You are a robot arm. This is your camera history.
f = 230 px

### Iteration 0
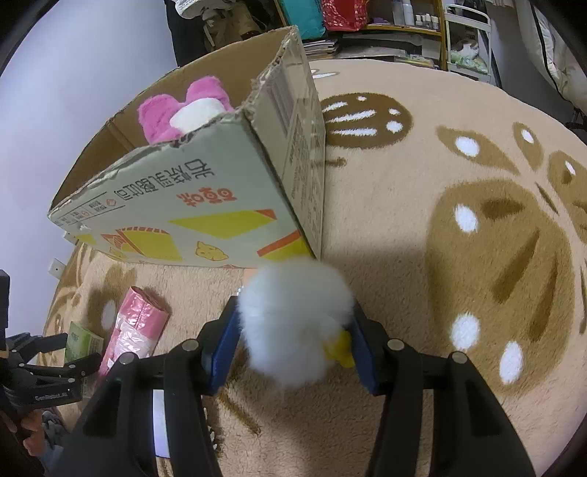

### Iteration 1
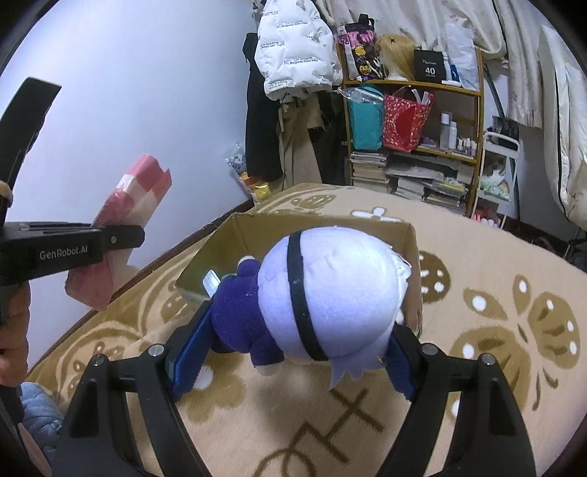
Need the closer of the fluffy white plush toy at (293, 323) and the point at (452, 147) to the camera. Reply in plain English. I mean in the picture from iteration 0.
Depth-wise, of the fluffy white plush toy at (293, 323) and the point at (452, 147), the nearer is the fluffy white plush toy at (293, 323).
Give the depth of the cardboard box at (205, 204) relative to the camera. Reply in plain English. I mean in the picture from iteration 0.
The cardboard box at (205, 204) appears at a camera distance of 8.6cm.
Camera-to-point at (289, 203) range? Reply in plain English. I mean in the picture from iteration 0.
The distance from the camera to the point at (289, 203) is 8.5cm.
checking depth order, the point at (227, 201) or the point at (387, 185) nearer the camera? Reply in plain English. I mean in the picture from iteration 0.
Comparing the point at (227, 201) with the point at (387, 185), the nearer to the camera is the point at (227, 201).
